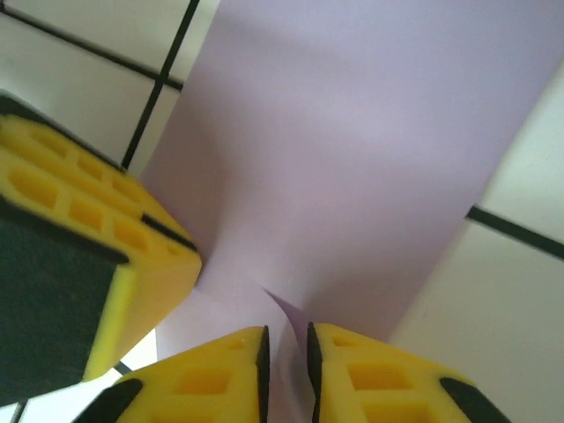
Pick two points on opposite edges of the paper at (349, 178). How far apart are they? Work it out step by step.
Actual span ~ 11.0 cm
Opposite edges: (143, 178), (487, 178)
Span in pixels = 487 - 143 = 344 px
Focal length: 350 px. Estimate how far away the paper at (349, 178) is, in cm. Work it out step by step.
Depth = focal length * actual span / span in pixels = 350 * 11.0 / 344 = 11.2 cm
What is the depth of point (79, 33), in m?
0.140
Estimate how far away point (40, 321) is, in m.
0.070
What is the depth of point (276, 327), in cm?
10.7
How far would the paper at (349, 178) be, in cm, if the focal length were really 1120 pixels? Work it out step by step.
Depth = focal length * actual span / span in pixels = 1120 * 11.0 / 344 = 35.8 cm
